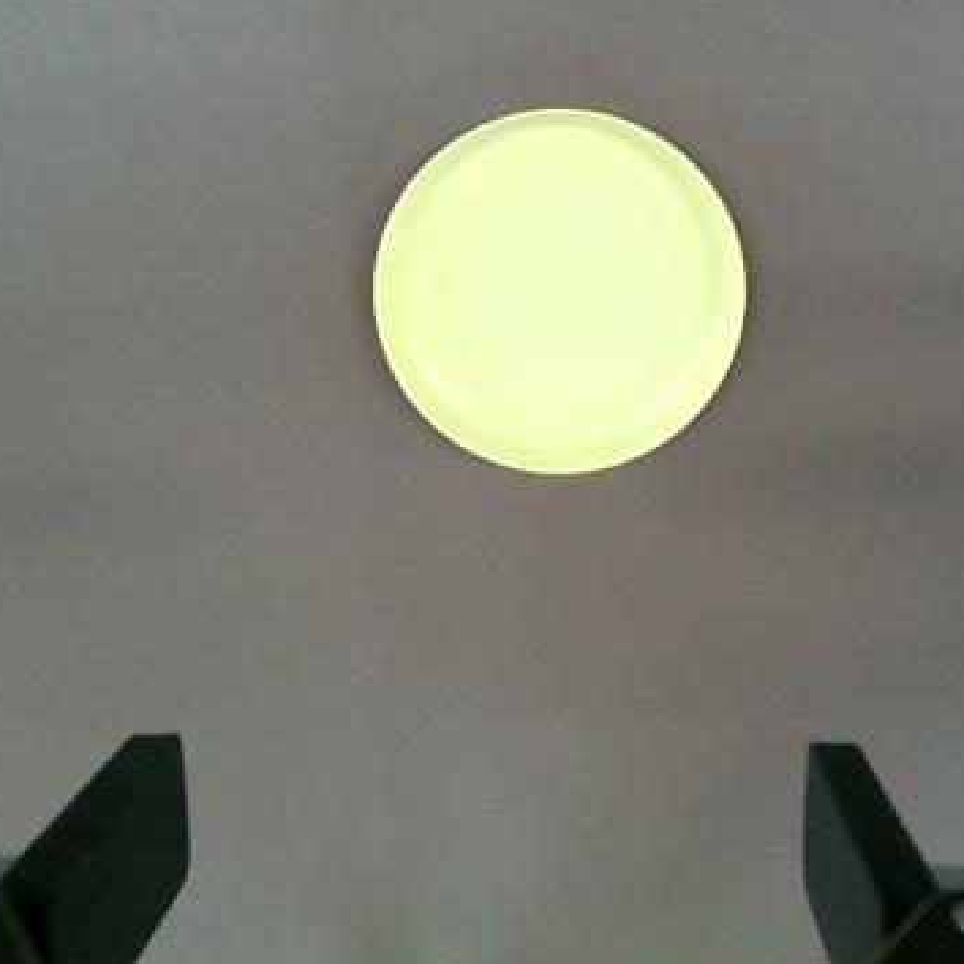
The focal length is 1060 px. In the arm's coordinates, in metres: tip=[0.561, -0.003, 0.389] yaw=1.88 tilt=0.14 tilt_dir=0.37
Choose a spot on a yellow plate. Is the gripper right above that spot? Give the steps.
Yellow plate: at (559, 260)
Going straight down, the gripper lands at: (540, 306)
Offset right in the picture ≈ 0.010 m
Offset up in the picture ≈ 0.024 m
Picture right, in the arm's axes = (cos(yaw), sin(yaw)) = (cos(1.88), sin(1.88)) = (-0.304, 0.953)
Picture up, in the arm's axes = (-sin(yaw), cos(yaw)) = (-0.953, -0.304)
Move = offset right * picture right + offset up * picture up = 0.010 * (-0.304, 0.953) + 0.024 * (-0.953, -0.304) = (-0.026, 0.002) m
New position = tip + move = (0.561, -0.003) + (-0.026, 0.002) = (0.535, -0.001) m
Distance to move = sqrt((-0.026)^2 + 0.002^2) = 0.026 m
Lined up (within 0.02 m)? 0.026 >= 0.02, so no
